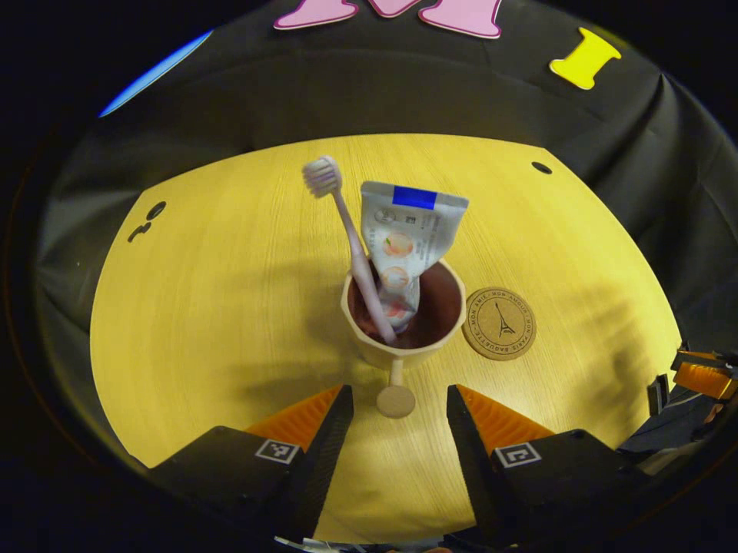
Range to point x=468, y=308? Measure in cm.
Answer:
Depth: 23.7 centimeters.
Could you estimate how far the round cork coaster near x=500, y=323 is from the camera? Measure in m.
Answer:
0.227 meters, roughly.
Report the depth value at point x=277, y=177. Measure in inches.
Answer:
Depth: 14.1 inches.
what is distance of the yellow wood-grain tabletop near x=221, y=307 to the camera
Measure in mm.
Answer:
Estimated at 240 millimeters.
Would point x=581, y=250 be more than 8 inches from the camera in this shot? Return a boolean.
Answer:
True
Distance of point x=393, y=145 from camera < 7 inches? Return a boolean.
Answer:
False
